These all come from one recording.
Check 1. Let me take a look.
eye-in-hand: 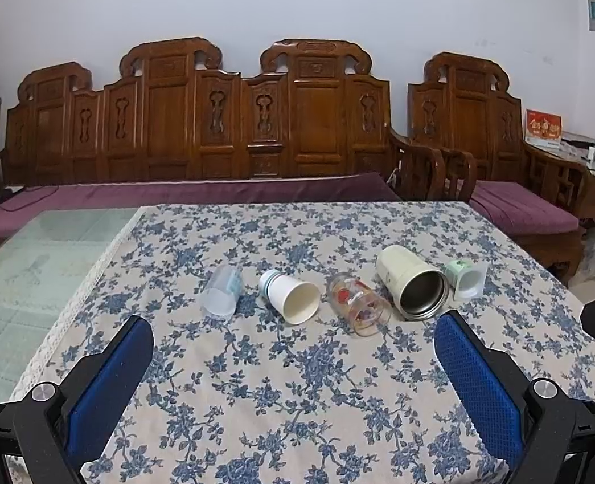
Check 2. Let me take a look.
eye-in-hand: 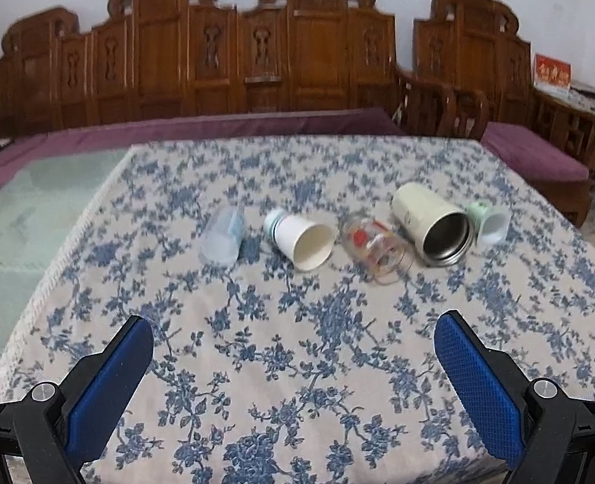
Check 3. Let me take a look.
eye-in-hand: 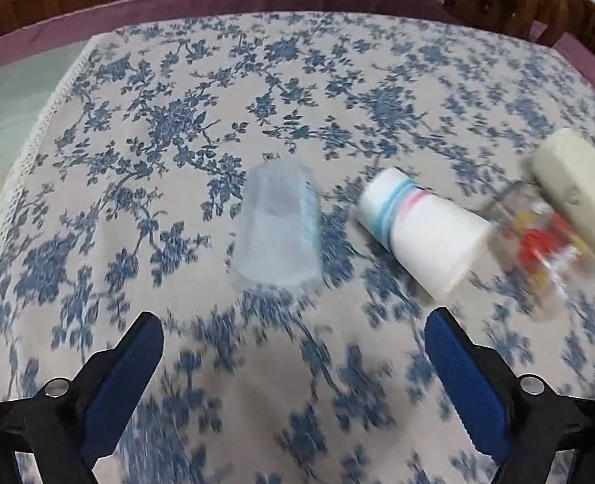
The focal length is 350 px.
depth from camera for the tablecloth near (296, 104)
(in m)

0.36

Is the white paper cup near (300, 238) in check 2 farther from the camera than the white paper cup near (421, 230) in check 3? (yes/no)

yes

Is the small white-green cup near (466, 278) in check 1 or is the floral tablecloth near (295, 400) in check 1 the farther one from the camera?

small white-green cup

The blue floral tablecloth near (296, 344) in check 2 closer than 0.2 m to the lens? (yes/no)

no

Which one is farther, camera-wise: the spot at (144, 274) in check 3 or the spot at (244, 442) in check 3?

spot at (144, 274) in check 3

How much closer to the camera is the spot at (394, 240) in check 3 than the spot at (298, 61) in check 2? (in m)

1.14

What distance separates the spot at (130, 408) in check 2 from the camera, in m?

0.30

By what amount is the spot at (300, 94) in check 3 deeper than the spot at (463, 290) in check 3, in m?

0.12

